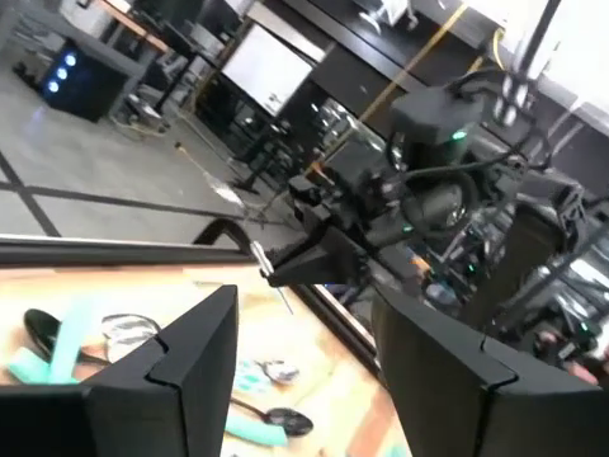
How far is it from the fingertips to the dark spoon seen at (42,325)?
10.8 inches
